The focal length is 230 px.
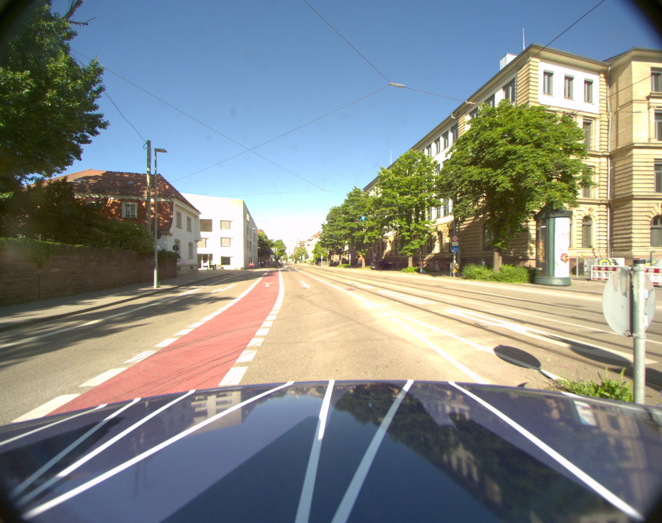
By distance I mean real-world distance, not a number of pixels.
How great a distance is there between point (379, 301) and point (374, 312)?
2084 millimetres

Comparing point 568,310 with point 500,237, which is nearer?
point 568,310

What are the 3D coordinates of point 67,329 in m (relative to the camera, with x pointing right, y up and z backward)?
(-7.58, -1.86, -6.66)

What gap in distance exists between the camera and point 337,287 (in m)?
14.2

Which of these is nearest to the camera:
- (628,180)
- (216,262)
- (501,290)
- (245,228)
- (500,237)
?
(501,290)

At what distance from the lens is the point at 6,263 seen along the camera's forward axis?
8.45 m

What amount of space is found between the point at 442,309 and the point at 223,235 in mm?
44968

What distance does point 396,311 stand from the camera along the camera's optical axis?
7.65 meters

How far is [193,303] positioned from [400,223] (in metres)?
22.1

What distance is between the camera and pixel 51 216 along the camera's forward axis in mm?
11570

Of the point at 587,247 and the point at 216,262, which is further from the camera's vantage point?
the point at 216,262

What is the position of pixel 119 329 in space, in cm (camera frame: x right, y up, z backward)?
(-589, -180, -642)

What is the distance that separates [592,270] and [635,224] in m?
11.2

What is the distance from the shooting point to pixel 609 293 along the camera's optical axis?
11515 mm

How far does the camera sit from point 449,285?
15160mm

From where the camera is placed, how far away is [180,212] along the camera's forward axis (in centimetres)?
2552

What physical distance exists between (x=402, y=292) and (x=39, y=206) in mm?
17982

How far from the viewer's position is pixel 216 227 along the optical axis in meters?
44.5

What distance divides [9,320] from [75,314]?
4.55ft

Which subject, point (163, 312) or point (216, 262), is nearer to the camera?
point (163, 312)

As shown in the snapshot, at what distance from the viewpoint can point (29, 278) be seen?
926 centimetres

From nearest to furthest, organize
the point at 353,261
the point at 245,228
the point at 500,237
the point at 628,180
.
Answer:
the point at 500,237, the point at 628,180, the point at 245,228, the point at 353,261

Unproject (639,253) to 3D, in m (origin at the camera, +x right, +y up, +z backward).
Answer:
(26.94, 0.92, -20.38)
